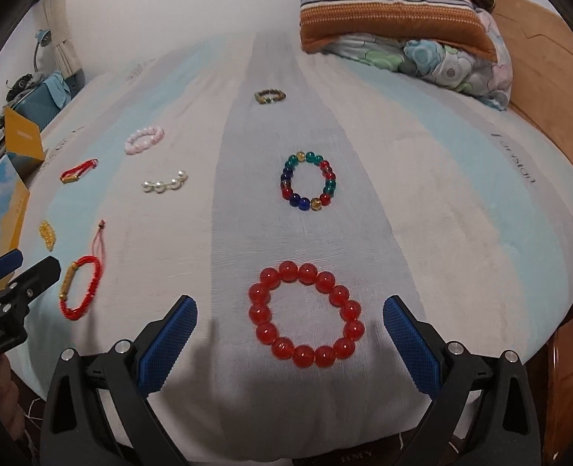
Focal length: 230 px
the spot at 282,198 observed depth = 7.8 inches
excess range of the spot at 382,107 relative to the spot at 332,275 = 6.6 inches
lens-to-spot at 428,148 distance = 9.8 inches
camera range to the spot at 251,389 = 4.5 inches
depth of the spot at 264,432 = 3.9 inches
direct distance the spot at 264,432–the spot at 332,275 = 4.5 inches
line length the spot at 428,148 to the spot at 382,107 = 4.9 inches
distance from camera to the spot at 379,381 = 4.5 inches
